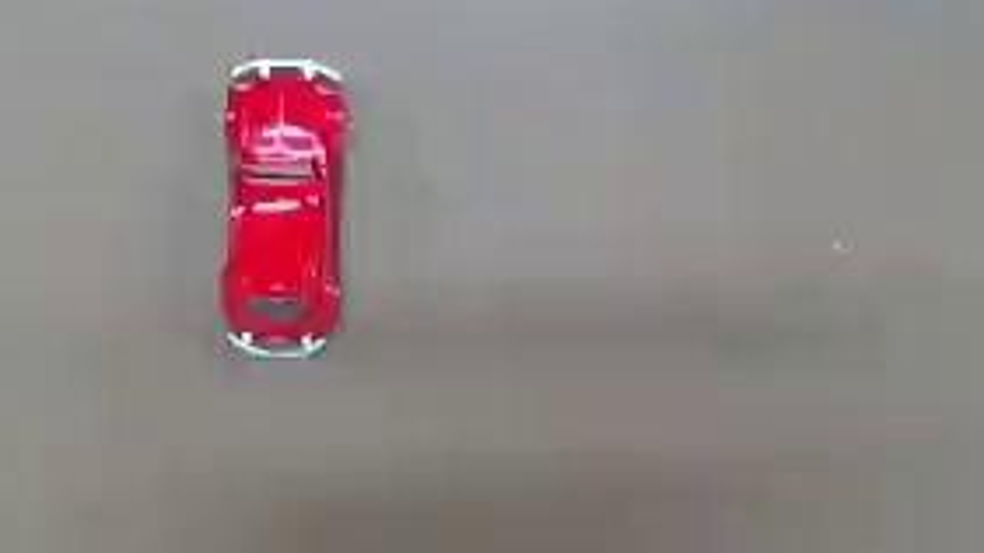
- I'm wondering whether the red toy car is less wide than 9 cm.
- yes
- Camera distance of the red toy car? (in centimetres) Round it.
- 52 cm
